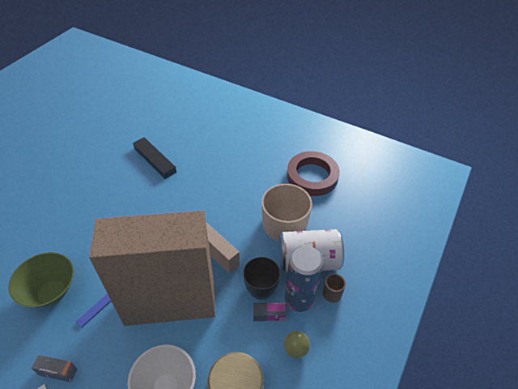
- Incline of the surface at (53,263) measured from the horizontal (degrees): 61°
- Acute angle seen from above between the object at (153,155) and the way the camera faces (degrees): 43°
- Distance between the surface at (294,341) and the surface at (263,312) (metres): 0.08 metres
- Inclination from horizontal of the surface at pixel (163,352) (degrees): 56°
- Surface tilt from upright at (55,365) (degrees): 90°
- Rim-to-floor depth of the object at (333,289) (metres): 0.03 metres
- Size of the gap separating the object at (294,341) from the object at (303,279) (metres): 0.04 metres
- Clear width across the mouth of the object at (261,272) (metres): 0.06 metres
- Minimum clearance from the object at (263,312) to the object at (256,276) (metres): 0.01 metres
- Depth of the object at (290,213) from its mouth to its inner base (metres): 0.07 metres
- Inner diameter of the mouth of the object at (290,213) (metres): 0.09 metres
